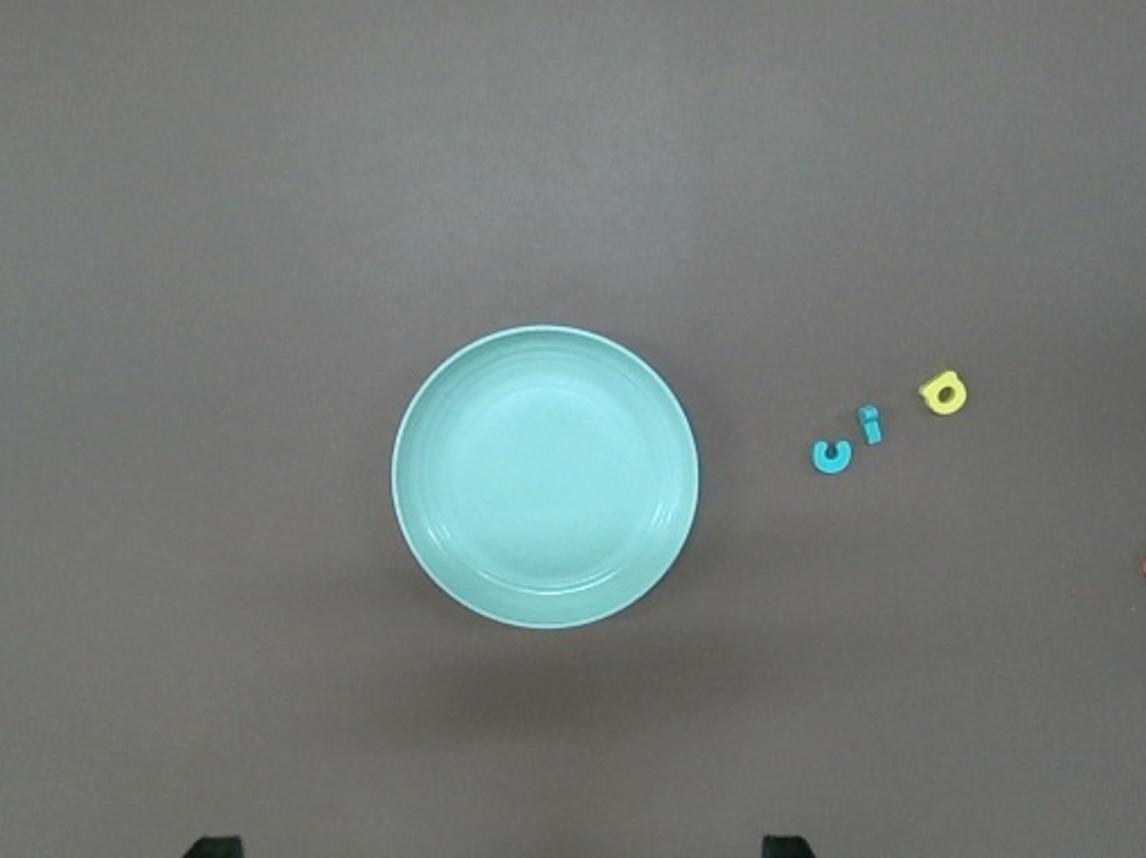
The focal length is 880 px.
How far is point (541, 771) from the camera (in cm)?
63.5
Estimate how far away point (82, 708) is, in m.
0.633
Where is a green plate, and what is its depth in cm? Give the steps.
Pixel: (545, 460)
Opposite edges: (392, 477), (696, 477)
Size in the image = 696 - 392 = 304 px
Real size ≈ 19.7 cm
Depth = focal length * real size / size in the image = 880 * 19.7 / 304 = 57.0 cm
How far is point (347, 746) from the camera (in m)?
0.635
